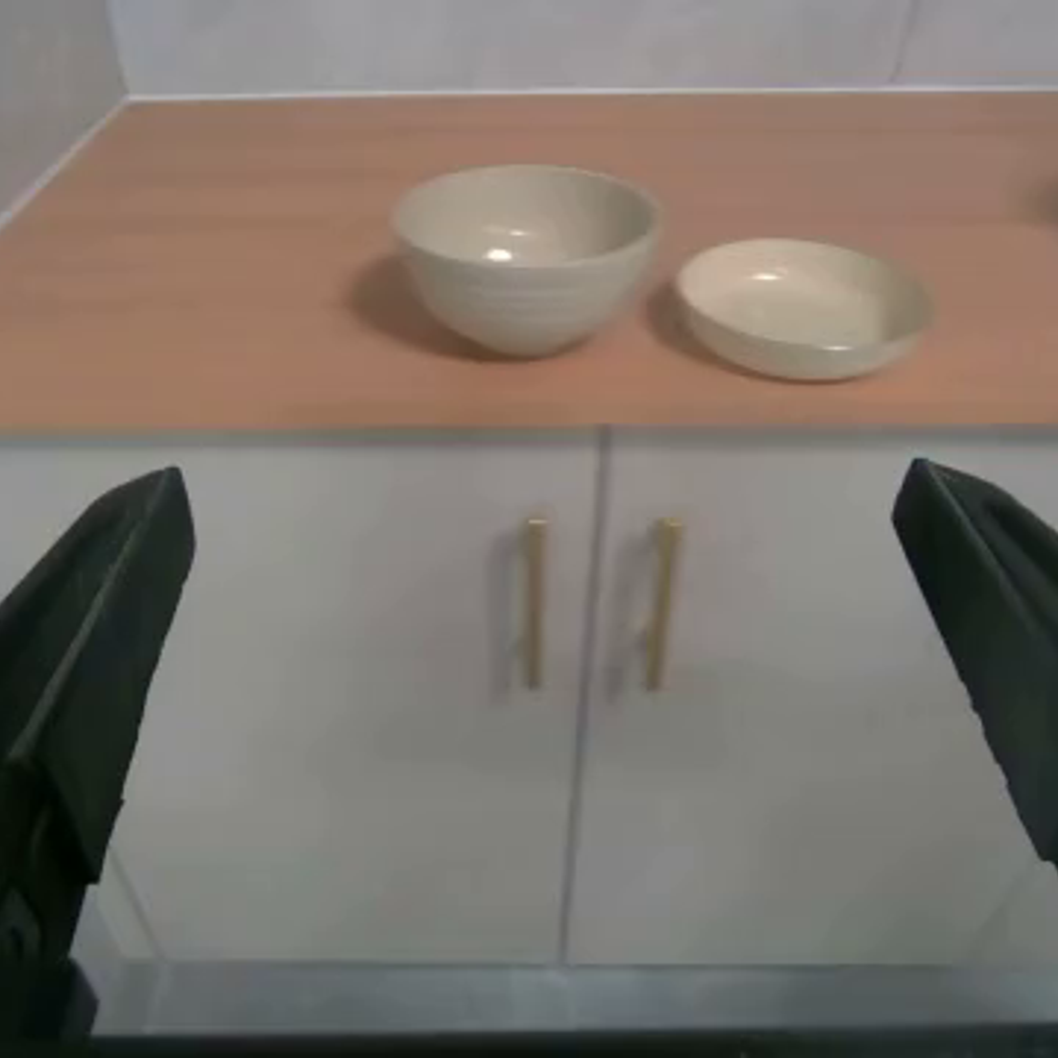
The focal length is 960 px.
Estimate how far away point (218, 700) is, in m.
0.668
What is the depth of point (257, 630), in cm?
62.0
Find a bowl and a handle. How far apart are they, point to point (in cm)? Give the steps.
Bowl: pixel (806, 310), depth ≈ 57.0 cm
Handle: pixel (668, 530), depth ≈ 55.5 cm
Difference in the image plane ≈ 15.7 cm
Depth difference = 57.0 - 55.5 = 1.5 cm
Straight-line distance = sqrt(difference in the image plane^2 + depth difference^2) = sqrt(15.7^2 + 1.5^2) = 15.8 cm
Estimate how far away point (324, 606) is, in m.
0.606
